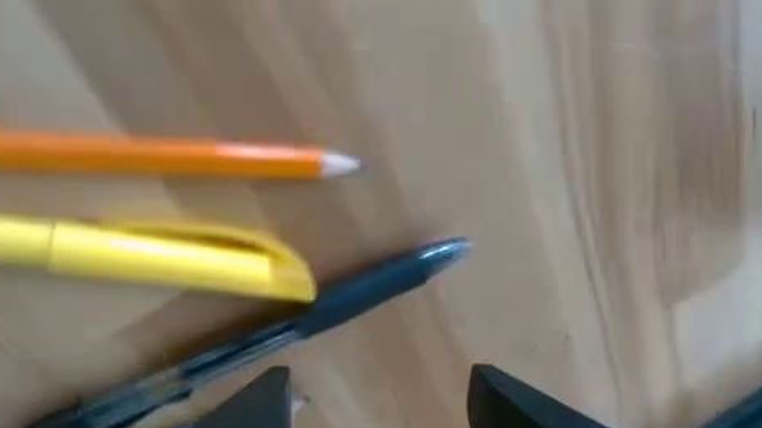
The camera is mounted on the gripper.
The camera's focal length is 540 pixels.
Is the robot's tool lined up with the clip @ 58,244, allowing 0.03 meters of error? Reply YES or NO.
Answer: NO
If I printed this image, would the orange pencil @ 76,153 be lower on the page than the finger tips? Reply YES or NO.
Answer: NO.
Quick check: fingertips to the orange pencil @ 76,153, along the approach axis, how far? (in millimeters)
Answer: Looks like 20 millimeters.
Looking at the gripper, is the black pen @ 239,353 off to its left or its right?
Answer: Left, as far as I can tell.
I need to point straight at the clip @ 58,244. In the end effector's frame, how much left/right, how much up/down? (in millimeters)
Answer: It's 70 millimeters left and 25 millimeters up in the gripper's frame.
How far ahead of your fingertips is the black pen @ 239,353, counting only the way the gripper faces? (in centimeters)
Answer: Roughly 3.7 centimeters ahead of the tips.
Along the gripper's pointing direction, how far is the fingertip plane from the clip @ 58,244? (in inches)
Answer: About 0.6 inches along the axis.
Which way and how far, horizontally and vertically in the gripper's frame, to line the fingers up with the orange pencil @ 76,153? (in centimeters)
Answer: Move 6.4 centimeters left and 4.4 centimeters up.
